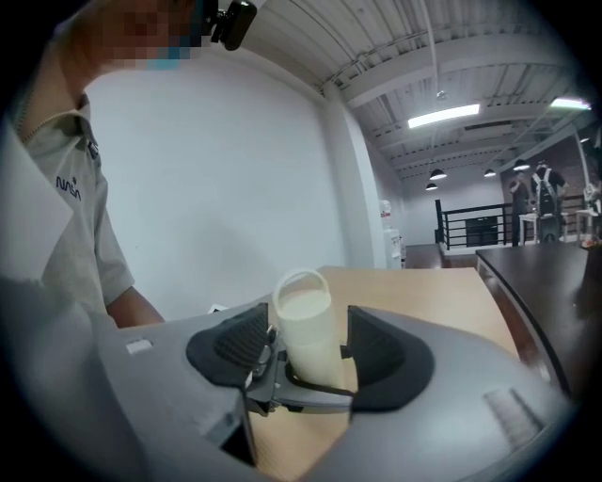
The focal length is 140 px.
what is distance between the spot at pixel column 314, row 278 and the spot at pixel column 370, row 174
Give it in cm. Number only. 136.2
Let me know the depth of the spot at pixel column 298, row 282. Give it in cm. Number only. 89.6
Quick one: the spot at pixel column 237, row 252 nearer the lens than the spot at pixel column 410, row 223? Yes
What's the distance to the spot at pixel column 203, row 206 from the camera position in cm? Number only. 57.4
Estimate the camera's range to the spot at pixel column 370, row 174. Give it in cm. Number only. 152.1
